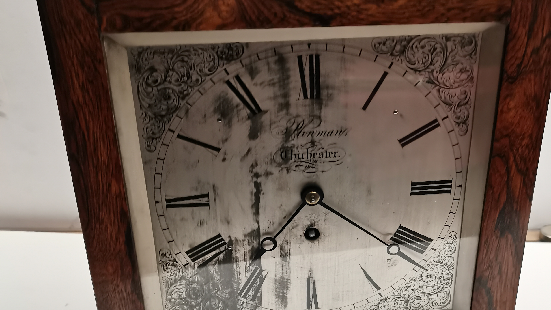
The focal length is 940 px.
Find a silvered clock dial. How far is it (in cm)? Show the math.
Location: (304, 177)
Edge pixels: (150, 202), (469, 149)
Apparent size = √((469 - 150)² + (202 - 149)²) = 323 px
Real size ≈ 15.7 cm
Depth = focal length × real size / apparent size = 940 × 15.7 / 323 = 45.7 cm
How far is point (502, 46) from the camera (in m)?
0.425
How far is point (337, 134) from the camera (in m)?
0.447
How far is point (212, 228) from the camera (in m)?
0.465
